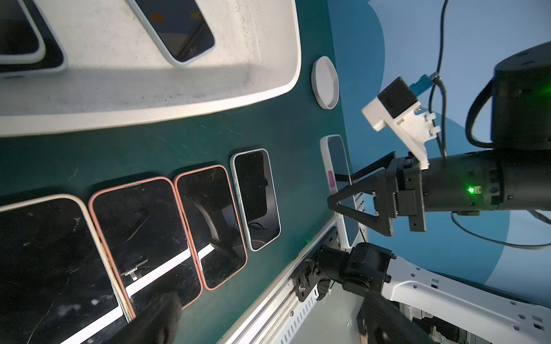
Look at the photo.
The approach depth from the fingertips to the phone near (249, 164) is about 22.2 cm.
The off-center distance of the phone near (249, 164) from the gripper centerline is 3.6 cm left.
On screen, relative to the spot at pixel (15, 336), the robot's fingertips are higher.
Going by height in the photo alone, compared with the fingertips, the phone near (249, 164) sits higher.
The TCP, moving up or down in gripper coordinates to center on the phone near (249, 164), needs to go 2.5 cm down.
